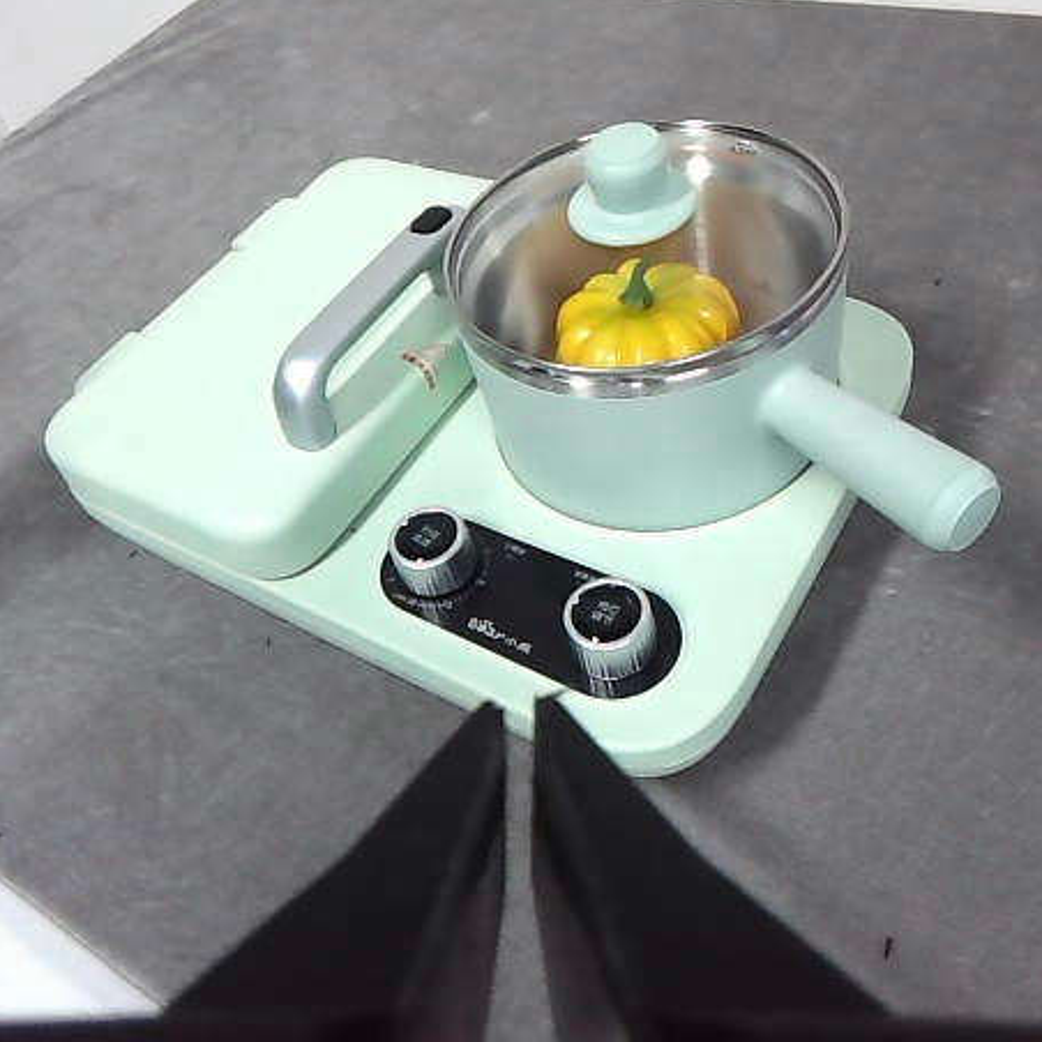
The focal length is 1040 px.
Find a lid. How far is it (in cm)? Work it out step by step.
Position in the image: (734, 201)
Edge pixels: (458, 307), (843, 202)
Size in pixels = sqrt((843 - 458)^2 + (307 - 202)^2) = 399 px
True size: about 15.4 cm
Depth = focal length * true size / size in pixels = 1040 * 15.4 / 399 = 40.1 cm
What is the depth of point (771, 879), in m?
0.381
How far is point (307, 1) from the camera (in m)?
0.986
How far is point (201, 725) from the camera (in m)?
0.478
